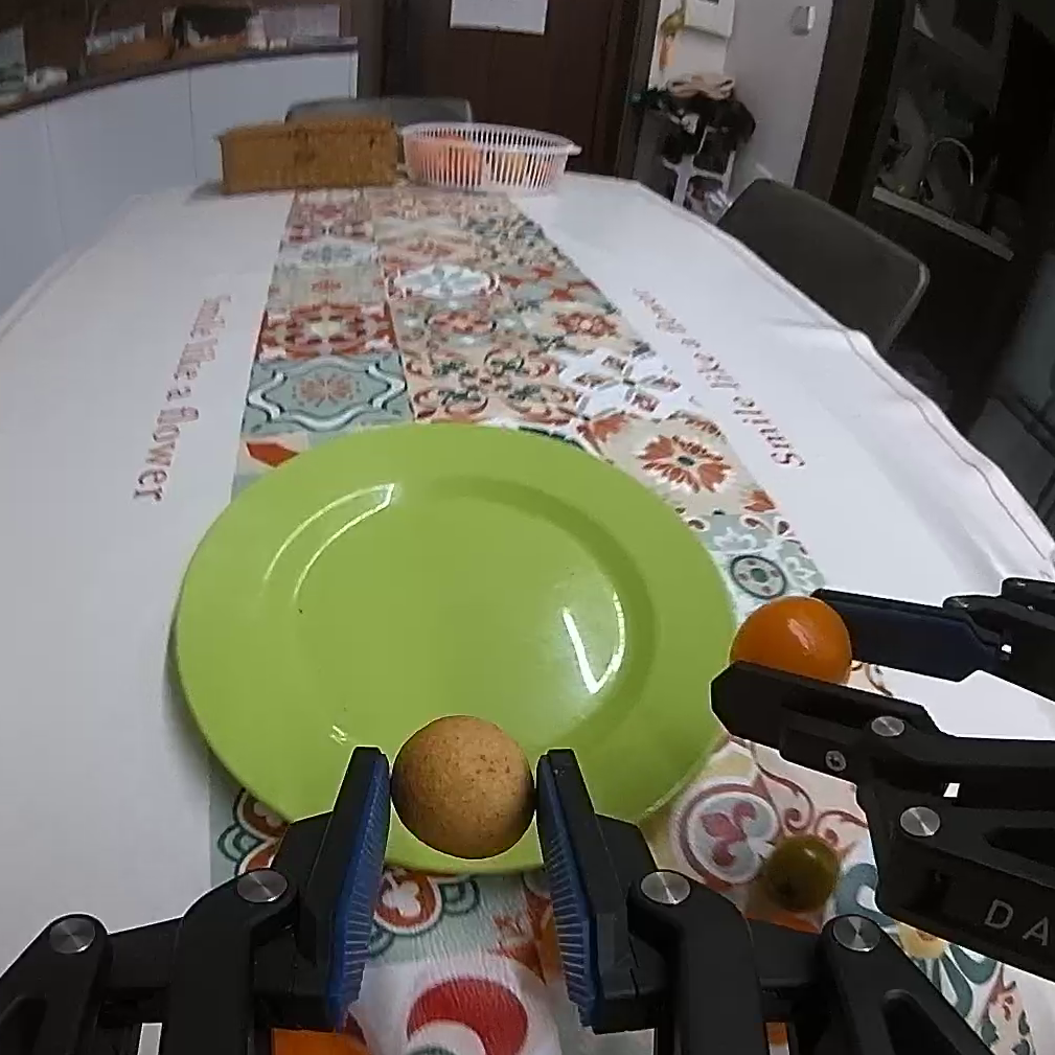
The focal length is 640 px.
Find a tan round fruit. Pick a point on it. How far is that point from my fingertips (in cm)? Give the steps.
Where the fingertips would meet: at (461, 771), depth ≈ 13.1 cm
Tan round fruit: at (460, 773), depth ≈ 11.0 cm
Ahead = object depth - fingertip depth = 11.0 - 13.1 = -2.1 cm
Right of the fingertips ≈ 0.0 cm
Down from the fingertips ≈ -0.5 cm
Distance = sqrt(ahead^2 + right^2 + down^2) = sqrt((-2.1)^2 + 0.0^2 + (-0.5)^2) = 2.2 cm
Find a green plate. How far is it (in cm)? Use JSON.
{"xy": [396, 579], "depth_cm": 26.1}
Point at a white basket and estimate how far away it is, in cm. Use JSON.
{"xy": [443, 155], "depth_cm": 73.2}
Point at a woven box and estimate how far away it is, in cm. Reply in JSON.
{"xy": [298, 155], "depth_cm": 70.4}
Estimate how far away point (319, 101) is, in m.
0.89
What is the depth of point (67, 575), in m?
0.26
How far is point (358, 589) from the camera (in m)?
0.26
